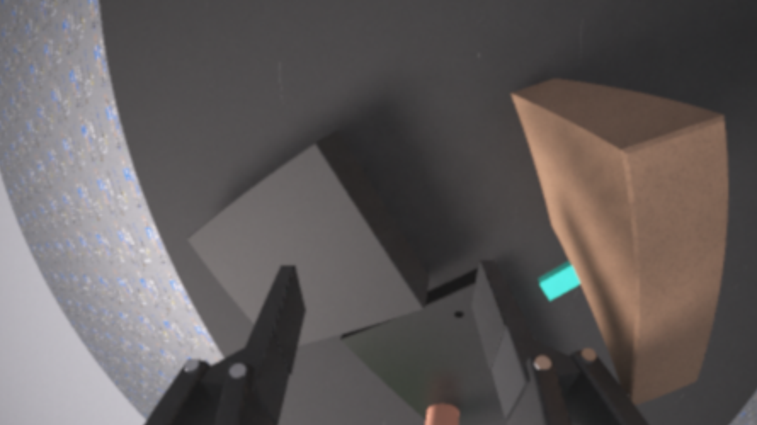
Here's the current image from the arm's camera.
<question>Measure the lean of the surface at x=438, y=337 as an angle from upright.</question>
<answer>90°</answer>
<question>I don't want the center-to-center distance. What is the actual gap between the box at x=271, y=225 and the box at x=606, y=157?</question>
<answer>8 centimeters</answer>
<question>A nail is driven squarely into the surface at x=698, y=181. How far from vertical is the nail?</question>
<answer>0°</answer>
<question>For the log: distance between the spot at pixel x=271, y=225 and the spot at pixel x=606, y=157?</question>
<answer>17 centimeters</answer>
